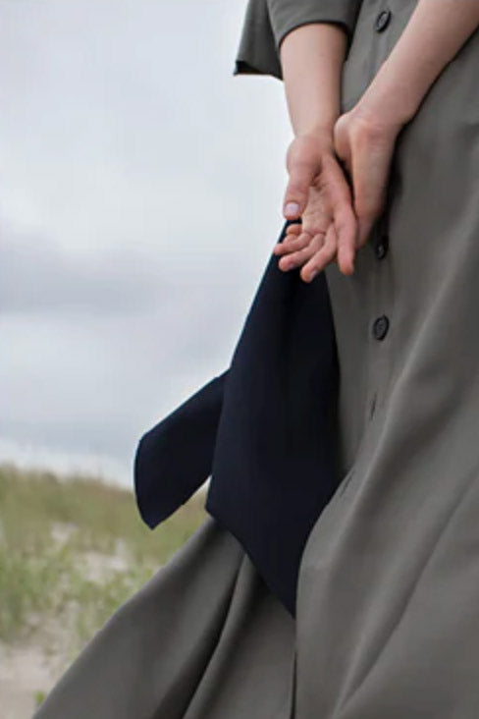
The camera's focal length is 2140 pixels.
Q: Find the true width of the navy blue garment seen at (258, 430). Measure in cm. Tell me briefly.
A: For the navy blue garment seen at (258, 430), the width is 19cm.
